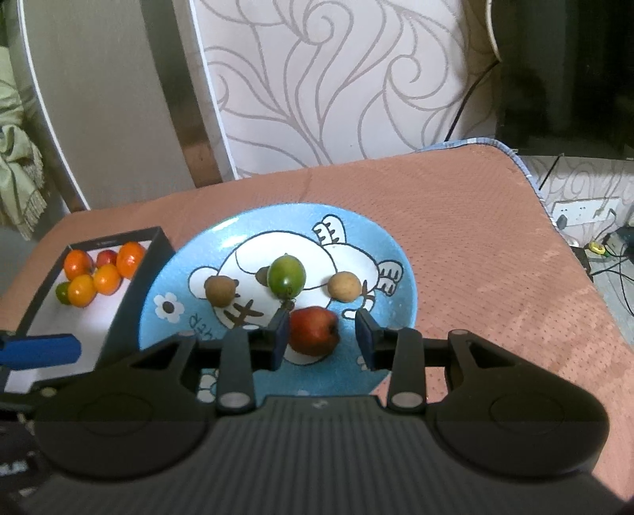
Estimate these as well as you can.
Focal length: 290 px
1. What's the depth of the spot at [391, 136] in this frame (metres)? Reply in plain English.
The distance between the lens and the spot at [391, 136] is 0.484 m.
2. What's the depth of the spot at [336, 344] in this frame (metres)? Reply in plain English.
The distance between the lens and the spot at [336, 344] is 0.186 m.
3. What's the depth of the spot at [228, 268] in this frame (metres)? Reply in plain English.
The distance between the lens and the spot at [228, 268] is 0.260 m.
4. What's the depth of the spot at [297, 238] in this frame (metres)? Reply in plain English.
The distance between the lens and the spot at [297, 238] is 0.271 m.
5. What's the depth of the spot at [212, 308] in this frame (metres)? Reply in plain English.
The distance between the lens and the spot at [212, 308] is 0.228 m.
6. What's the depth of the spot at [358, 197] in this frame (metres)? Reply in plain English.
The distance between the lens and the spot at [358, 197] is 0.331 m.
